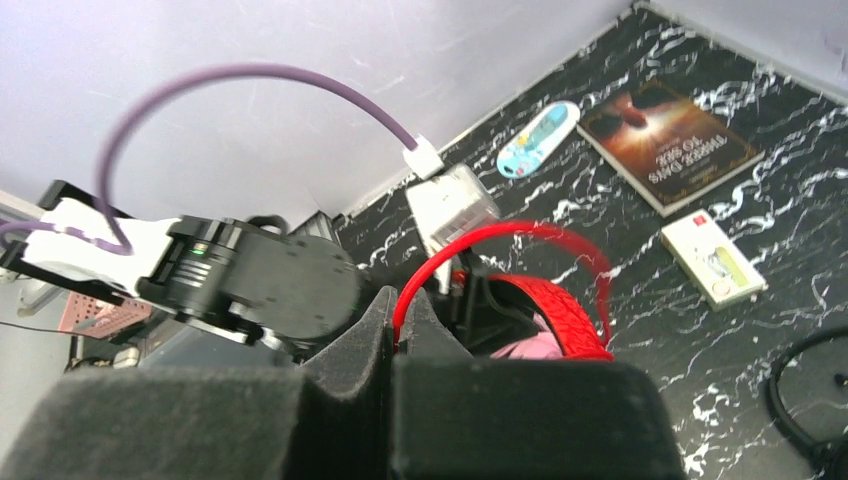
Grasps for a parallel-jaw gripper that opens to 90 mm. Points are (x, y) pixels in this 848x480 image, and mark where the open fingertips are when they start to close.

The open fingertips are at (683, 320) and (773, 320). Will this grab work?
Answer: No

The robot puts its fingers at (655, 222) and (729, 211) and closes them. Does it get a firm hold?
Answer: No

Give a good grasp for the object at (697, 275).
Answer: [[671, 271], [749, 257]]

